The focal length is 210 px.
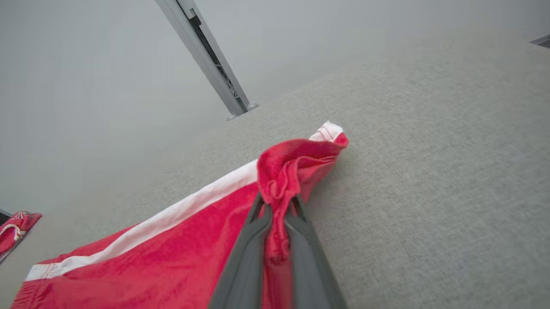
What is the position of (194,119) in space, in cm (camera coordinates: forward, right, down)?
(63.9, -24.1, -15.6)

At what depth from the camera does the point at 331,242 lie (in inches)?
5.69

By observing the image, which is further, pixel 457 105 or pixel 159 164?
pixel 159 164

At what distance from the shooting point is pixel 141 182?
0.315m

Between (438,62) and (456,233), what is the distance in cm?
21.0

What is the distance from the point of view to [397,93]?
22.1 cm

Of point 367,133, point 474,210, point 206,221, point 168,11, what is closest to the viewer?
point 474,210

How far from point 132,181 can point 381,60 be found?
408mm

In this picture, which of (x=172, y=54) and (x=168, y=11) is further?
(x=172, y=54)

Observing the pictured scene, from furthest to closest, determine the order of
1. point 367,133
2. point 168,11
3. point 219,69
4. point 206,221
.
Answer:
point 219,69
point 168,11
point 367,133
point 206,221

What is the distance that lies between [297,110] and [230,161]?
0.357 ft

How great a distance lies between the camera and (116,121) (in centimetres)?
60.6

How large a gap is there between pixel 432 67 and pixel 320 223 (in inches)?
8.78

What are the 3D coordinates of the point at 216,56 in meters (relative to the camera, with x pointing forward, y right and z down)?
(0.542, -0.148, -0.297)

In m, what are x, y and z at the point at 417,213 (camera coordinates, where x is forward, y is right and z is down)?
(0.136, 0.094, 0.028)

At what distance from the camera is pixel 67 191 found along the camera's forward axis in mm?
759

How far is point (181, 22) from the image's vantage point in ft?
1.565

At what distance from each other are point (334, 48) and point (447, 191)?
0.547 m

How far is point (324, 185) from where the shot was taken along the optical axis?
17.7 cm

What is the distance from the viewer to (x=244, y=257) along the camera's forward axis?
0.212 ft

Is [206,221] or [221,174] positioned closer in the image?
[206,221]

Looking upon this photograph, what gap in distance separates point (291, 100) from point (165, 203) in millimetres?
217

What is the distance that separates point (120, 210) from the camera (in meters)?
0.282
